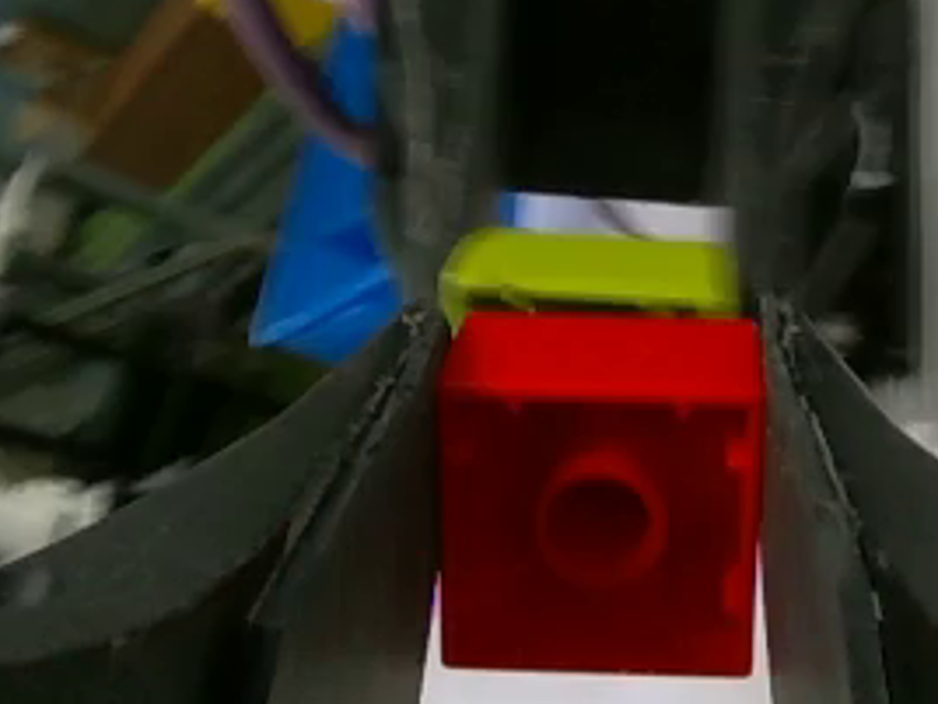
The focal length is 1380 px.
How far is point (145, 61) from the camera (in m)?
3.448
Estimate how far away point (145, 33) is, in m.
3.561
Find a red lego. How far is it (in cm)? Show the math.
Position in the image: (603, 436)
Opposite edges: (593, 669), (603, 315)
Size in pixels = sqrt((603 - 593)^2 + (669 - 315)^2) = 354 px
Physical size ≈ 3.5 cm
Distance from the camera = focal length * physical size / size in pixels = 1380 * 3.5 / 354 = 13.6 cm
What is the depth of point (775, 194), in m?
0.181
